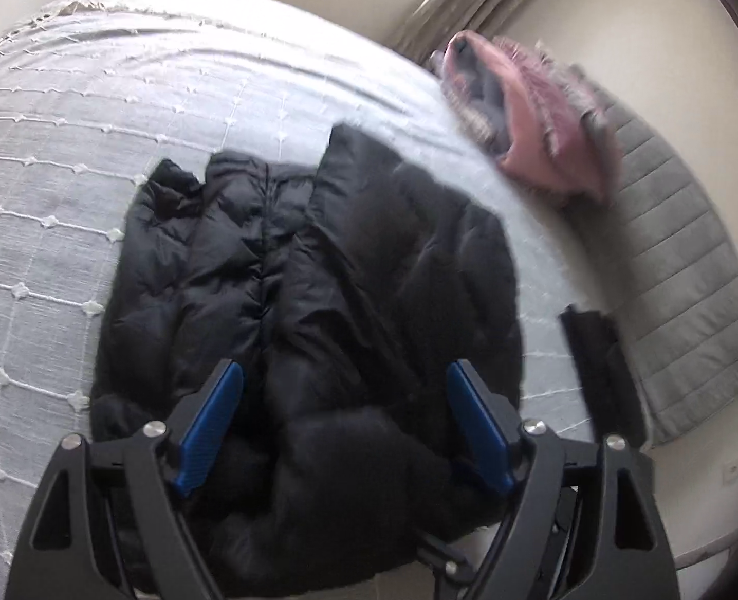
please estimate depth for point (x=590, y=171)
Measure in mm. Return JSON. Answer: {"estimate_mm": 839}
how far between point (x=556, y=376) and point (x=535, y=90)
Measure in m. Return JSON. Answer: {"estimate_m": 0.952}
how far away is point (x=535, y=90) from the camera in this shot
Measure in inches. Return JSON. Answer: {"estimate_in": 31.9}
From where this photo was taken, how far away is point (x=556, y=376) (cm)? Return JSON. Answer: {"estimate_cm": 49.6}
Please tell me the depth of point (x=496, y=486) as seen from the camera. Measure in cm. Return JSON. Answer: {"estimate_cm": 6.6}
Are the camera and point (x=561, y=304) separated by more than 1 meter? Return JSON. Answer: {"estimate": false}
